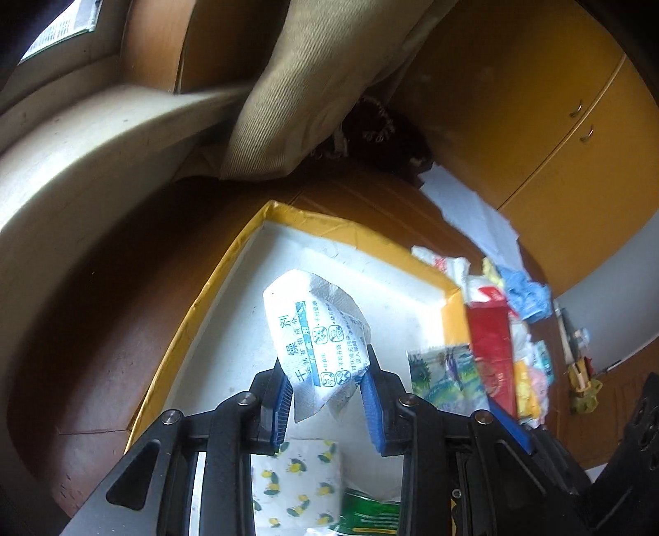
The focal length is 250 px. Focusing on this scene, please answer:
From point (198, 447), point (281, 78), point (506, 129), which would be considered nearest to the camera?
point (198, 447)

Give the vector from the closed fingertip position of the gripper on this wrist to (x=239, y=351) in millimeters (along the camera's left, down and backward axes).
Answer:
(55, 9, -23)

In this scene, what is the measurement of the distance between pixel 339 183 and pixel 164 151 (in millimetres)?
211

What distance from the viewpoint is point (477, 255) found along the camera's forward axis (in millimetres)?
379

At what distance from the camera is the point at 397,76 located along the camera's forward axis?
16.24 inches

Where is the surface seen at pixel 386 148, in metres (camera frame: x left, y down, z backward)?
(-0.104, -0.229, -0.375)

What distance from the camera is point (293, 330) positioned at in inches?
3.81

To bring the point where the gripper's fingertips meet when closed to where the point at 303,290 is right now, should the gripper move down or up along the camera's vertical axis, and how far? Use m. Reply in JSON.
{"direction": "up", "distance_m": 0.032}

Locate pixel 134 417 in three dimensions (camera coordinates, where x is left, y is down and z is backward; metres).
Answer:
(0.116, 0.081, -0.105)

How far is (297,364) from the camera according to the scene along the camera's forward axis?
9.4cm

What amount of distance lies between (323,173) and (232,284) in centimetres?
20.1

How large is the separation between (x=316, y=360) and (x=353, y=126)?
360 mm

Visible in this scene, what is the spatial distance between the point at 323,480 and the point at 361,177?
13.72 inches

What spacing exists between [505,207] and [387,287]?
1.898 feet

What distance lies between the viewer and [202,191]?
0.692 feet

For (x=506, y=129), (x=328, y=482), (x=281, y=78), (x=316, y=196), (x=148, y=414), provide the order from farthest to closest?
1. (x=506, y=129)
2. (x=316, y=196)
3. (x=281, y=78)
4. (x=328, y=482)
5. (x=148, y=414)

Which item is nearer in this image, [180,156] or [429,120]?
[180,156]

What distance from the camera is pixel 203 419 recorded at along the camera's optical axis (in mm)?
69

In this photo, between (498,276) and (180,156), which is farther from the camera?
(498,276)

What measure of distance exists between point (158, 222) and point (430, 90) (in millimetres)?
597

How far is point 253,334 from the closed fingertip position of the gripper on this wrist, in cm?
5.8

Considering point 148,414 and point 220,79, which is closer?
point 148,414

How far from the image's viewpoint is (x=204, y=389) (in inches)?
5.18

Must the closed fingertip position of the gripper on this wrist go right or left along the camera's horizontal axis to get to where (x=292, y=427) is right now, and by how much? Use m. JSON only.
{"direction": "left", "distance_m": 0.020}

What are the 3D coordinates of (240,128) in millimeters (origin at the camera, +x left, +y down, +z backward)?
(70, -129, -174)

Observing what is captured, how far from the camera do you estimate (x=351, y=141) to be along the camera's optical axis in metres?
0.341

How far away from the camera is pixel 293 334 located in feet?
0.317
